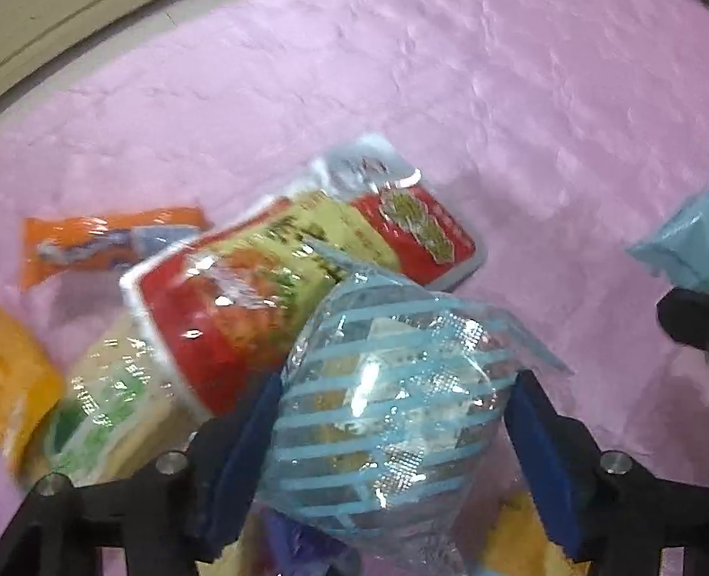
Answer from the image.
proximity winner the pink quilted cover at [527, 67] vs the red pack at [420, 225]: the red pack
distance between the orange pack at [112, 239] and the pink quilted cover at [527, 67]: 26 cm
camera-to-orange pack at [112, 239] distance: 18 cm
